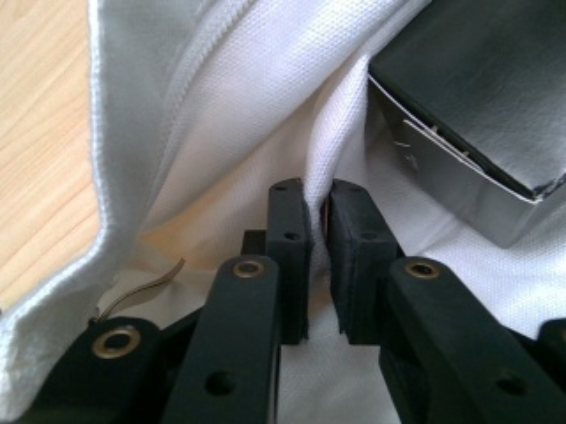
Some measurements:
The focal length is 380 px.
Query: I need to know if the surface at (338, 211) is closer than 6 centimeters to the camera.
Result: no
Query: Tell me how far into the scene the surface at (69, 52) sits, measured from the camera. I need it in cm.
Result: Close to 19.9 centimeters.
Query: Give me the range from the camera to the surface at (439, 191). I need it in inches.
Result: Estimated at 4.4 inches.
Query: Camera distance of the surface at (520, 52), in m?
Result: Looks like 0.082 meters.
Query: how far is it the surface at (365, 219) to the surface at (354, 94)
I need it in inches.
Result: Around 1.2 inches.
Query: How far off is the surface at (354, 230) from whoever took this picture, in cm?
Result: 8.3 centimeters from the camera.
